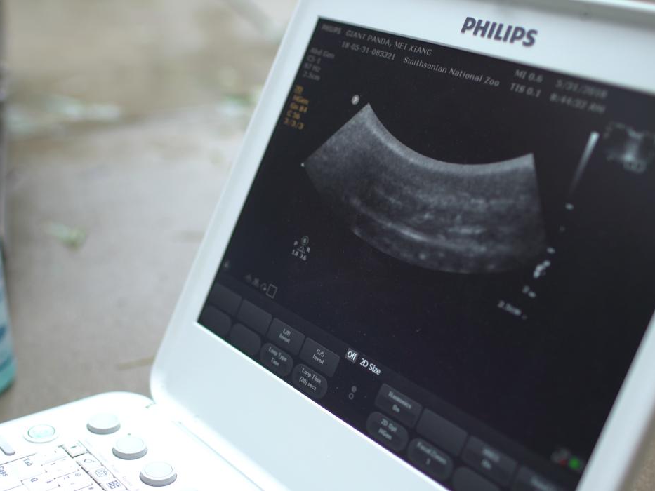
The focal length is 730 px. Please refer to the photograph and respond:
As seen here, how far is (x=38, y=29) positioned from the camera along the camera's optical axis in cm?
195

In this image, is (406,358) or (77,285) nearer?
(406,358)

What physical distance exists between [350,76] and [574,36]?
148mm

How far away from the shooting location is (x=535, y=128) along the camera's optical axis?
1.35 feet

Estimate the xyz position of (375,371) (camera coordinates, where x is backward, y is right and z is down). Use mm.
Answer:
(-456, 30, 78)

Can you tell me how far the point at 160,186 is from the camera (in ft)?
3.81

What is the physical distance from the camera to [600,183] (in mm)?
386

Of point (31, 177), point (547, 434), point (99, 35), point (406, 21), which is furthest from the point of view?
point (99, 35)

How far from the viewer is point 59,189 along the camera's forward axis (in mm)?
1126

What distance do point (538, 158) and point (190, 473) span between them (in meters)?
0.29

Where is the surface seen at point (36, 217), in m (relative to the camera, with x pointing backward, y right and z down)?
(-1.04, -0.42, -0.04)

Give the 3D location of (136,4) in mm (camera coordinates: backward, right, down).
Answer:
(-2245, -595, -752)

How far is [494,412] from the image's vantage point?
41cm

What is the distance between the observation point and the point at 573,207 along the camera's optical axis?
391 millimetres

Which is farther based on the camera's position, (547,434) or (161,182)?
(161,182)

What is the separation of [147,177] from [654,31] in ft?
3.05

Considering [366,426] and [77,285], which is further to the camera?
[77,285]

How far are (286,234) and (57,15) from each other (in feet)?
6.12

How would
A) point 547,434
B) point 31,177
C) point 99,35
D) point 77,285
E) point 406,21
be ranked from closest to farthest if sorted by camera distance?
1. point 547,434
2. point 406,21
3. point 77,285
4. point 31,177
5. point 99,35

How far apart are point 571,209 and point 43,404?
523 mm

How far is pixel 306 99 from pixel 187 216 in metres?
0.60

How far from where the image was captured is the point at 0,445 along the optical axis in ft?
1.52

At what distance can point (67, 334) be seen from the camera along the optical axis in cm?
80
